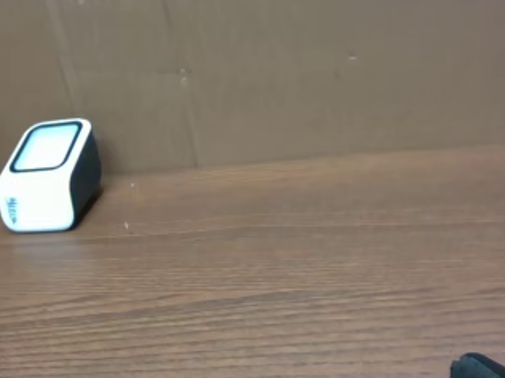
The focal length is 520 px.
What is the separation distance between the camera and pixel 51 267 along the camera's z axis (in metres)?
0.485

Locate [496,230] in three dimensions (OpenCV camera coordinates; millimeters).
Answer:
(200, 34, 450)

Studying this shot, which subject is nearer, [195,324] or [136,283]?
[195,324]

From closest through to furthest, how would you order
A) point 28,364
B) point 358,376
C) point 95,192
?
1. point 358,376
2. point 28,364
3. point 95,192

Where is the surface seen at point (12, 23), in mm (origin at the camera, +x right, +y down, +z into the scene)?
(-292, -202, 600)

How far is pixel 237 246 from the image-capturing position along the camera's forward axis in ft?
1.565

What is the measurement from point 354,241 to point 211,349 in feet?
0.545

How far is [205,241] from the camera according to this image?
1.606 ft

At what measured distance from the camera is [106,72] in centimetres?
61.5

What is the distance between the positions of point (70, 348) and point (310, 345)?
0.176 m

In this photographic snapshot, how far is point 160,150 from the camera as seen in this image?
0.654 m

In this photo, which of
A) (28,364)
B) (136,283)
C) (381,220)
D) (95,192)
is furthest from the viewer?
(95,192)

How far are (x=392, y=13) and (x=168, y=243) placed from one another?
329mm

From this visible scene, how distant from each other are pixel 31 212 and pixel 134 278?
0.168m

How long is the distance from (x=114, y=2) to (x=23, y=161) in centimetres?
20.8

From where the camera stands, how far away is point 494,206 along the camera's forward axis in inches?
19.04

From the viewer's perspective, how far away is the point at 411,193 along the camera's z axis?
0.523m

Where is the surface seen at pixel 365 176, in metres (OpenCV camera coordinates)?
(0.119, -0.014, 0.572)

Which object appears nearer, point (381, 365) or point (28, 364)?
point (381, 365)

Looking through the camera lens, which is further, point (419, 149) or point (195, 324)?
point (419, 149)

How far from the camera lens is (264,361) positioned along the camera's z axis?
1.136 feet

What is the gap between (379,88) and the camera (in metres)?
0.587

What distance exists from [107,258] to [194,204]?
0.118m
